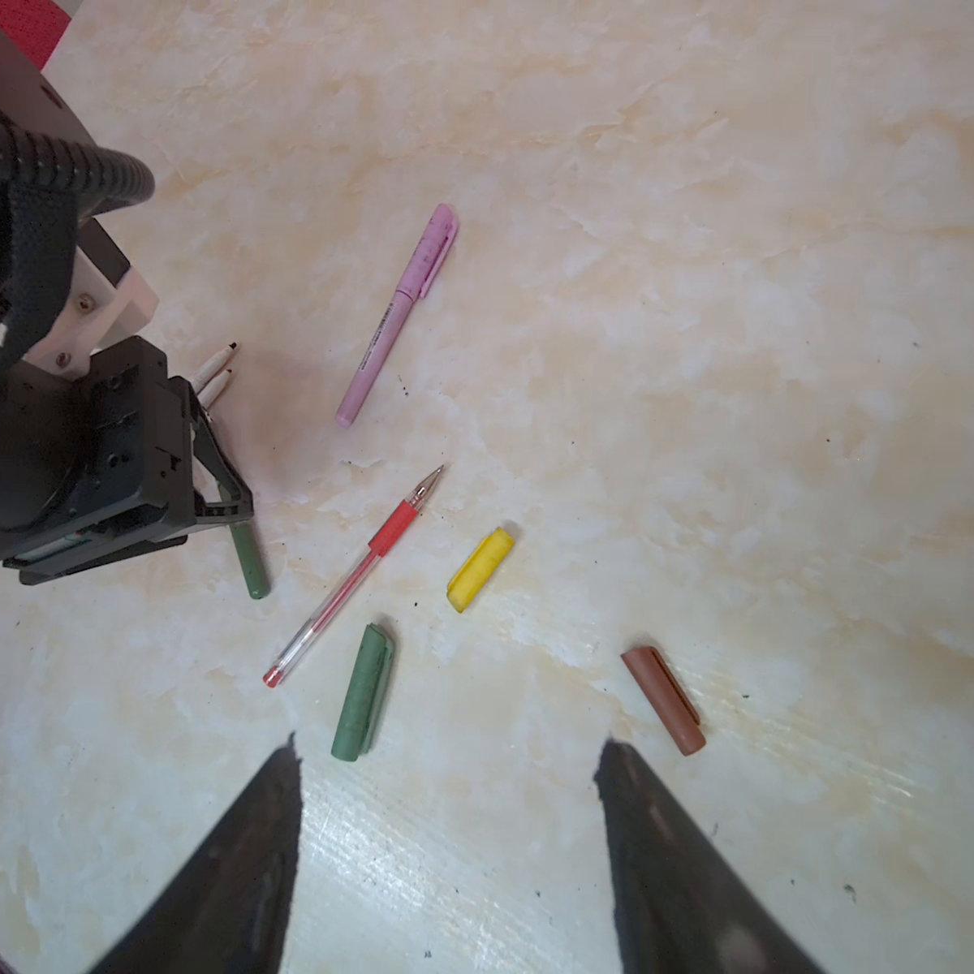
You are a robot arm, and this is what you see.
The distance from the fingertips to the green cap at (363, 691) is 18 cm.
